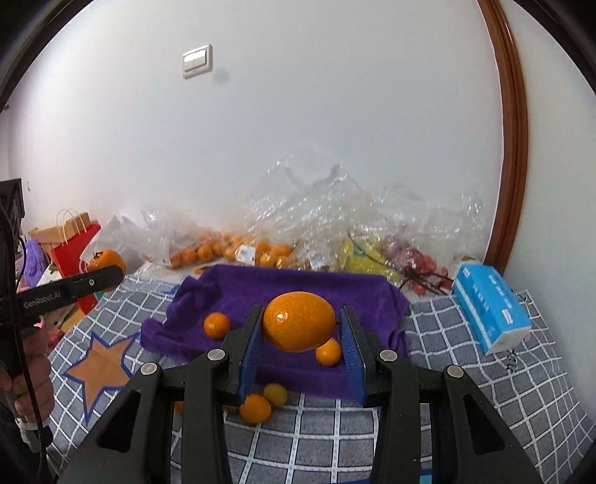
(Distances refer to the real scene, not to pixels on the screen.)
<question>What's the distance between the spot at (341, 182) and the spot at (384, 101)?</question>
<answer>0.214 m.</answer>
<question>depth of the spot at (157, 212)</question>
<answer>0.398 m.</answer>
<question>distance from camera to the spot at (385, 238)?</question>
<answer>0.404 m.</answer>
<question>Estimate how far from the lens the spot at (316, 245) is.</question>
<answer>0.456 m.</answer>
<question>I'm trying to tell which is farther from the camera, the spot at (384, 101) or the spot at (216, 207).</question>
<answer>The spot at (216, 207).</answer>
